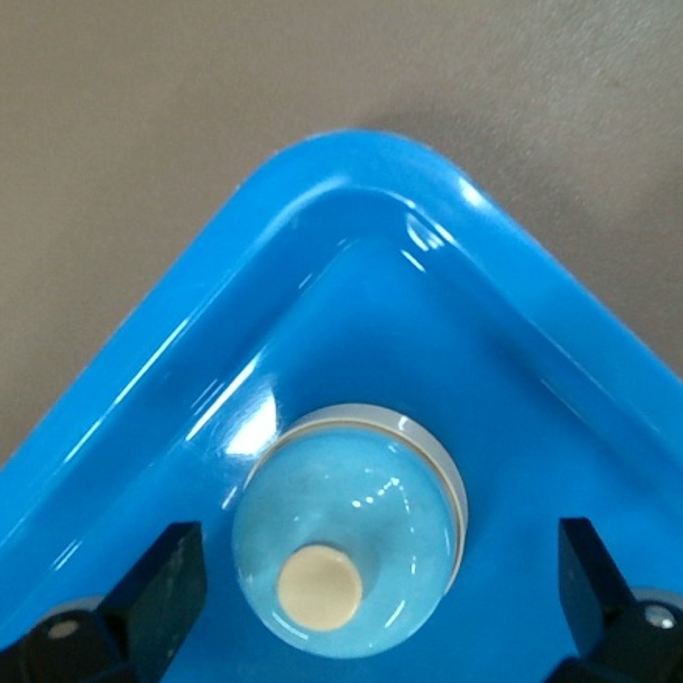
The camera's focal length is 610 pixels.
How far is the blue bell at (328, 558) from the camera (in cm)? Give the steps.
True size ≈ 6.3 cm
Edge pixels: (275, 633), (422, 427)
Apparent size = √((422 - 275)² + (633 - 427)²) = 253 px
Distance = focal length × true size / apparent size = 610 × 6.3 / 253 = 15.2 cm
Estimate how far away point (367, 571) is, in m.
0.140
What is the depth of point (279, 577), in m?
0.136
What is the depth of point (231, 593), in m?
0.187
